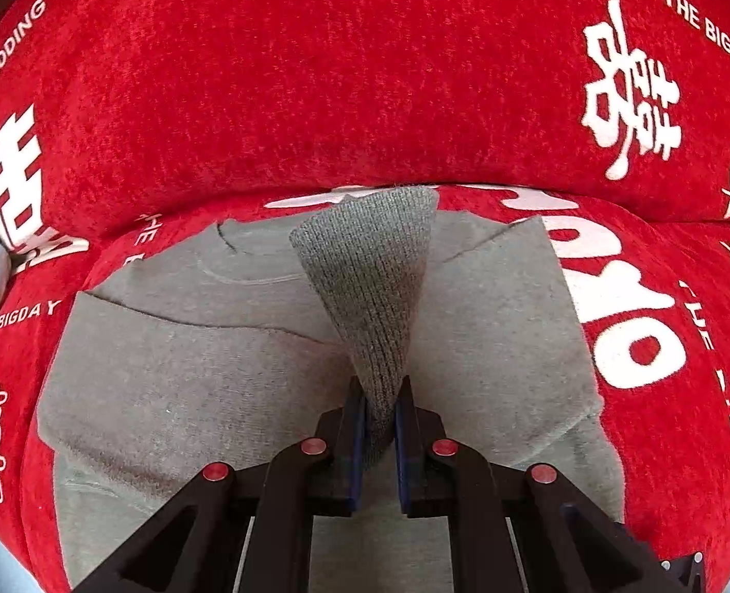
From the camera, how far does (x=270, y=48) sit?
7.24 inches

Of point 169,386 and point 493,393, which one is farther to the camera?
point 169,386

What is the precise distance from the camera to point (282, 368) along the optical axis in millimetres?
186

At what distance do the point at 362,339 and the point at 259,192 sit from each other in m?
0.25

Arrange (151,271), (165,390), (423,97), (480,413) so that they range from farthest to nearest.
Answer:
(151,271), (423,97), (165,390), (480,413)

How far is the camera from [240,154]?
0.25 m

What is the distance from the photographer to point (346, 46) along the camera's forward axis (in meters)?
0.19

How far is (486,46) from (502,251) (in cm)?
17.1

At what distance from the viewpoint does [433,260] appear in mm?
230

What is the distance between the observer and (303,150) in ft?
0.82

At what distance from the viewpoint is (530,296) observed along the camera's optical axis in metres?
0.19

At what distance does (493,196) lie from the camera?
0.30m

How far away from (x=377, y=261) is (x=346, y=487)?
70mm

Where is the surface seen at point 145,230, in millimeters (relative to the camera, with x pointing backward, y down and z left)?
(-329, -85, 281)

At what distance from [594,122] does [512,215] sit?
0.436 ft

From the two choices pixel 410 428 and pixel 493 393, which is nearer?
pixel 410 428

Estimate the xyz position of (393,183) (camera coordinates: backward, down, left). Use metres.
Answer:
(-0.299, -0.112, -0.028)

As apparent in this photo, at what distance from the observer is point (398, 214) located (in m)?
0.11

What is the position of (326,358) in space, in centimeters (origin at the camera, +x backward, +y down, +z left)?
(-18.7, 3.7, 2.3)

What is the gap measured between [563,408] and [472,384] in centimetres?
5.5

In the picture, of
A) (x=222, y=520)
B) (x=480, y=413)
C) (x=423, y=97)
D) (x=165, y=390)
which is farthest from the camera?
(x=423, y=97)

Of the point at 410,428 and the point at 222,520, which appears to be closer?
the point at 222,520

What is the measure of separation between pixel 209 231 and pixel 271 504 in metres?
0.28
